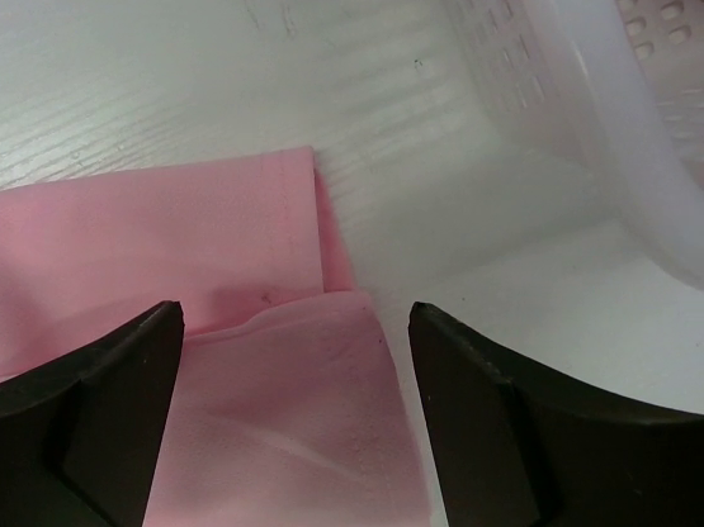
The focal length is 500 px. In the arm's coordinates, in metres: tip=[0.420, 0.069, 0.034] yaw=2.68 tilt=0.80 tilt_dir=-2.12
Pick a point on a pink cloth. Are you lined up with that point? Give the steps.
Pink cloth: pixel (288, 451)
Spot straight below the gripper: (287, 297)
Offset right in the picture ≈ 0.000 m
Offset up in the picture ≈ -0.051 m
Picture right, in the arm's axes = (cos(yaw), sin(yaw)) = (cos(2.68), sin(2.68)) = (-0.895, 0.445)
Picture up, in the arm's axes = (-sin(yaw), cos(yaw)) = (-0.445, -0.895)
Move = offset right · picture right + offset up · picture up = 0.000 · (-0.895, 0.445) + (-0.051) · (-0.445, -0.895) = (0.023, 0.046) m
Goal = tip + move = (0.420, 0.069) + (0.023, 0.046) = (0.443, 0.115) m
Distance to move = √(0.023² + 0.046²) = 0.051 m
Lined up (within 0.02 m)? 0.051 ≥ 0.02, so no
